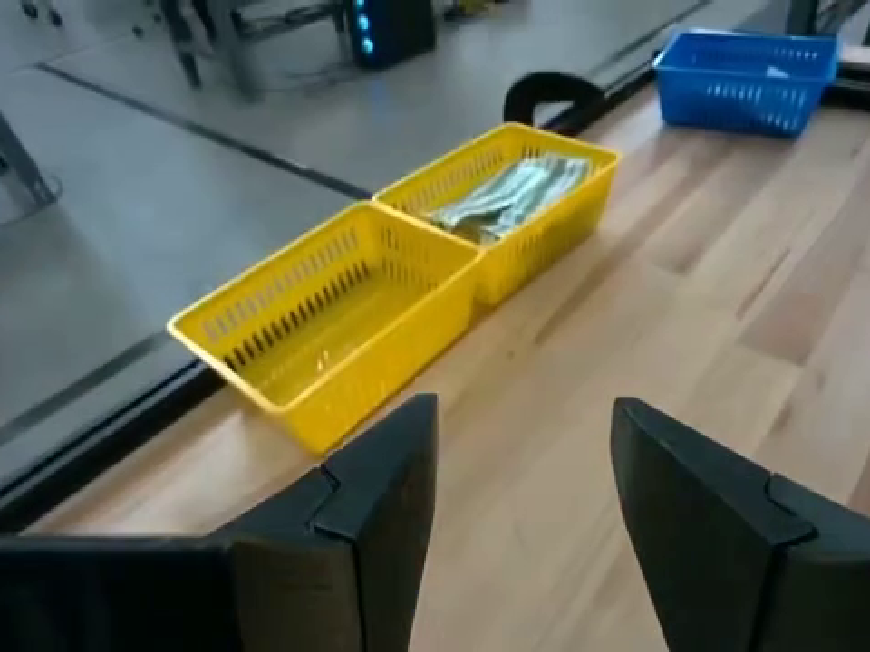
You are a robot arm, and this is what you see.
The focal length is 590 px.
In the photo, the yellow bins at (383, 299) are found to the left of the gripper.
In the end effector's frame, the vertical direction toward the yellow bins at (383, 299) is down.
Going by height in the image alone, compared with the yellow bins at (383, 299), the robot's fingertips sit lower.
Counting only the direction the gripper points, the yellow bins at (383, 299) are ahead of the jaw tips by 30 centimetres.
